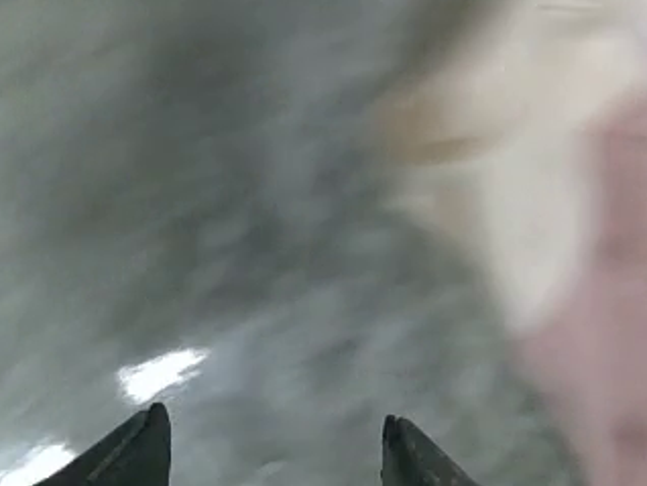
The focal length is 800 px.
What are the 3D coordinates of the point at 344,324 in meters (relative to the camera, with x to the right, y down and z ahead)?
(0.006, 0.022, 0.210)

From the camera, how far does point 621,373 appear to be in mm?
241

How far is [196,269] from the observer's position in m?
0.195

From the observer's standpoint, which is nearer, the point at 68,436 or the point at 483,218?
the point at 68,436

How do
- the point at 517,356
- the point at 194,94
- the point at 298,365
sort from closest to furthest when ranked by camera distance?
1. the point at 194,94
2. the point at 298,365
3. the point at 517,356

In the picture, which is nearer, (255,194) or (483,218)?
(255,194)

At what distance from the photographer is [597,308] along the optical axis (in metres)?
0.233

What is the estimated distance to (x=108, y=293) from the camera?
18.9 cm

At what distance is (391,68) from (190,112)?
0.051 meters

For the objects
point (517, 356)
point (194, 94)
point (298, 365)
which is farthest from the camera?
point (517, 356)

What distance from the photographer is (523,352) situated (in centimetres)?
22.8

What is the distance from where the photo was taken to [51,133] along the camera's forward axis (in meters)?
0.179

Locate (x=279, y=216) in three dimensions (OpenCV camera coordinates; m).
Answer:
(-0.011, -0.006, 0.199)

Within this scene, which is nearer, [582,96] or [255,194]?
[255,194]

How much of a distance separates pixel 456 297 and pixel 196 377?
0.074 meters

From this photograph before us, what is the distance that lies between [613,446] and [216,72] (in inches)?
6.52

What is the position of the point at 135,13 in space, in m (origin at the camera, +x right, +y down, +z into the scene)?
(-0.041, -0.050, 0.180)

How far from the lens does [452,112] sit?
0.208 metres

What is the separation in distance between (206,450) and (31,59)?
103mm

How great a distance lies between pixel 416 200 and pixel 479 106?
0.028 m

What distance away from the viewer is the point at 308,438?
213 millimetres

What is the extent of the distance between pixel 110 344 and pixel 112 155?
4.5cm

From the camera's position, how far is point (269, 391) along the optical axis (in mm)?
207
